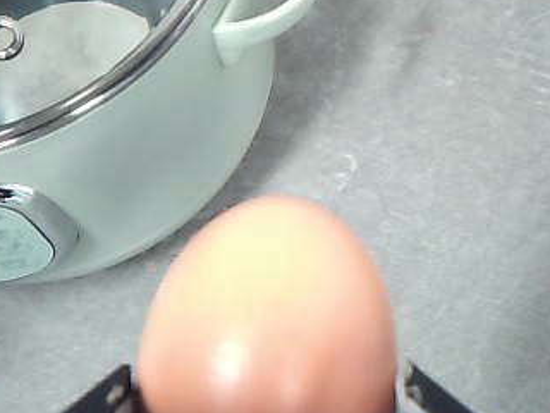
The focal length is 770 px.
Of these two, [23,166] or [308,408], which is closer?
[308,408]

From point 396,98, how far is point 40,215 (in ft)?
0.695

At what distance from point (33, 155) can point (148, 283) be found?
12.7 cm

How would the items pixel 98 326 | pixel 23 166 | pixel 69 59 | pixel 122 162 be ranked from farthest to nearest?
pixel 69 59 → pixel 98 326 → pixel 122 162 → pixel 23 166

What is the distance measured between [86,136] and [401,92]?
0.204 meters

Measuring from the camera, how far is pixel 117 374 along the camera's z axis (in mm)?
121

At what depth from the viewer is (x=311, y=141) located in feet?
1.400

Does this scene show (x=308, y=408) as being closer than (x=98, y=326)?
Yes

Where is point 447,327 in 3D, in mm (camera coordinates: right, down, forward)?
(83, 58, 372)

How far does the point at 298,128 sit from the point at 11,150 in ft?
0.609

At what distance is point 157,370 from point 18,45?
0.204 metres

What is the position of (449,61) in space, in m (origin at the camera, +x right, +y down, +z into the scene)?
(0.098, -0.082, 0.441)

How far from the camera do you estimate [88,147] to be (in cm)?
29.8

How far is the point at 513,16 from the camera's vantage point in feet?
1.476

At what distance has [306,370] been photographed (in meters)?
0.105

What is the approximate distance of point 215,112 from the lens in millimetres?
342

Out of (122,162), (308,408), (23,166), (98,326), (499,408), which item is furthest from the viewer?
(98,326)

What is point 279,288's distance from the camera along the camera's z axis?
11.1 centimetres

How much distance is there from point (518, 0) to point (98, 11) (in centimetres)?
24.0

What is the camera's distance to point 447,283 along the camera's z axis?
0.382 meters

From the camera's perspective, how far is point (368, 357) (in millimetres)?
112

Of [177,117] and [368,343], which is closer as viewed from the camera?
[368,343]

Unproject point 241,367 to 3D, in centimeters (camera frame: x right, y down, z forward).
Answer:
(-0.5, 2.2, 10.4)
